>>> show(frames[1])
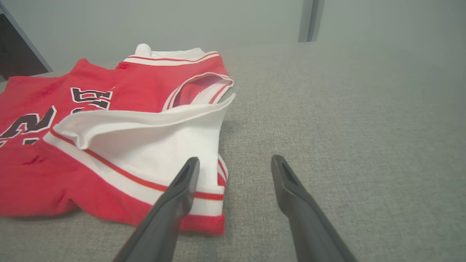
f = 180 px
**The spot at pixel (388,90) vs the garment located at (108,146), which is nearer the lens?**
The garment located at (108,146)

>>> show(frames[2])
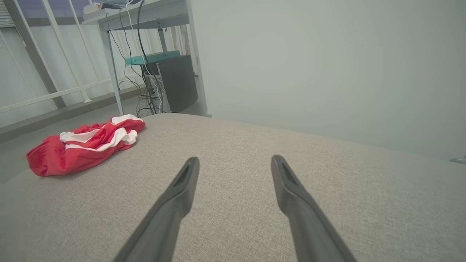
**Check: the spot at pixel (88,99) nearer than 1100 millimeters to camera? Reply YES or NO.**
NO

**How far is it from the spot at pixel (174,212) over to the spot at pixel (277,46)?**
673 millimeters

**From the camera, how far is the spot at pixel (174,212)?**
72 millimeters

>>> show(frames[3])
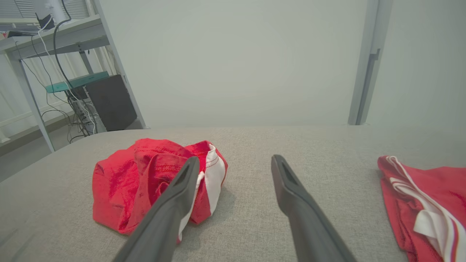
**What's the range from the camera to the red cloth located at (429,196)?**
188 millimeters

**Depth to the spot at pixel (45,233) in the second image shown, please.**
230 millimeters

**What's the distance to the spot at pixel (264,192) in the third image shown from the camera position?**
252 millimeters

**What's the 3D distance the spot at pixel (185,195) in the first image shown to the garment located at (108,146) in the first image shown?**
86 millimeters

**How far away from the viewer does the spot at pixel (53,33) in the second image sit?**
1382 millimeters

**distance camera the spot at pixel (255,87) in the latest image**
713 millimeters

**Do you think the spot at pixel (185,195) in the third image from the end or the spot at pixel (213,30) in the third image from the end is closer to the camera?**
The spot at pixel (185,195) in the third image from the end

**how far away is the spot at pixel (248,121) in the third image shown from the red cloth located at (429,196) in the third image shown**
643 millimeters

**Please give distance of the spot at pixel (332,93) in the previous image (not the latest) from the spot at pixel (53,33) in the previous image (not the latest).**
2105 millimeters

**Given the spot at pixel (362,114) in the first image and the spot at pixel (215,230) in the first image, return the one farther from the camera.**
The spot at pixel (362,114) in the first image

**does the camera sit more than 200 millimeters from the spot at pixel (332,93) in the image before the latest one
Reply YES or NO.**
YES

